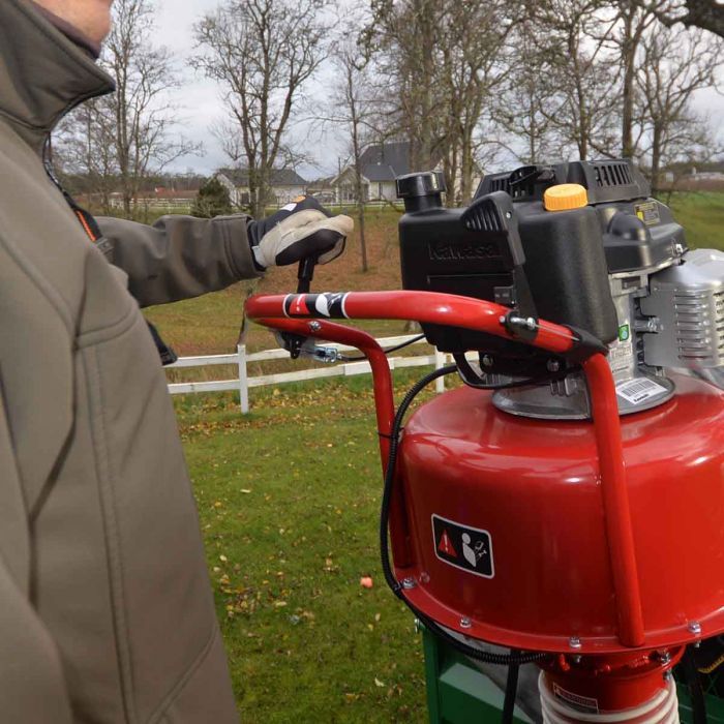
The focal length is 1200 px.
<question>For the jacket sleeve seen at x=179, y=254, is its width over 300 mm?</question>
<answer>No</answer>
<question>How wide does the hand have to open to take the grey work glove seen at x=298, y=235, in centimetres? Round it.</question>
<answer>It's about 10 cm across.</answer>
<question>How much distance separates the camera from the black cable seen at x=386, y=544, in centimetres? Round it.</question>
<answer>Depth: 181 cm.</answer>
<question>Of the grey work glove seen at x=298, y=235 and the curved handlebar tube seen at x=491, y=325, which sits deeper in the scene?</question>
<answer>The grey work glove is more distant.</answer>
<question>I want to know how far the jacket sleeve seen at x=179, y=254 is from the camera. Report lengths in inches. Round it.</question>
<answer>Looks like 87 in.</answer>
